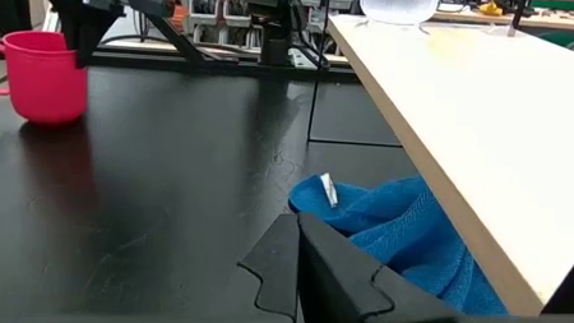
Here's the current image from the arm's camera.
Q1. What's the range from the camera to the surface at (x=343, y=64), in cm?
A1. approx. 78.1 cm

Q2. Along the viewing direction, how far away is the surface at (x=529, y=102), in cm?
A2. approx. 24.6 cm

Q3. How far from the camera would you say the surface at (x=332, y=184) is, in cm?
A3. approx. 39.6 cm

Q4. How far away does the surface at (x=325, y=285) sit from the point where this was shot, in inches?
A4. approx. 2.9 in

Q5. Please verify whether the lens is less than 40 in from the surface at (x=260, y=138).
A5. yes

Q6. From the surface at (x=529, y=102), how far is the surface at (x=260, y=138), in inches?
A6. approx. 12.5 in

